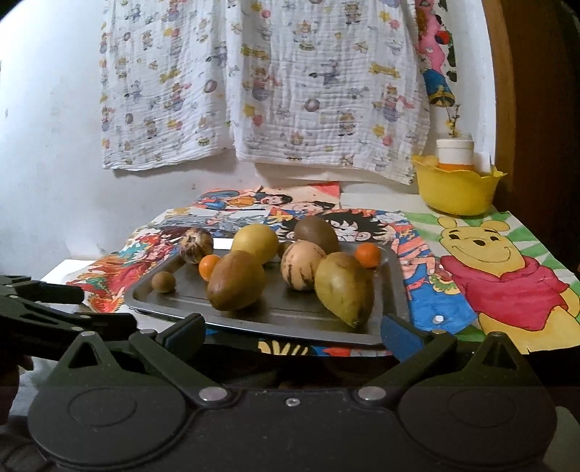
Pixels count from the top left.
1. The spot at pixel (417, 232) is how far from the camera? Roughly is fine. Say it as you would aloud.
thirty-eight centimetres
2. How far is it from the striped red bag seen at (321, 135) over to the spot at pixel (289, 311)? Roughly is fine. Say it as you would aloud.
not in frame
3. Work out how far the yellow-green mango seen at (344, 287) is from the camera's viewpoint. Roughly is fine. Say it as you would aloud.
twenty-two centimetres
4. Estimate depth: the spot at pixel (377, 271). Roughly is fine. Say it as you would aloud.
thirty-two centimetres
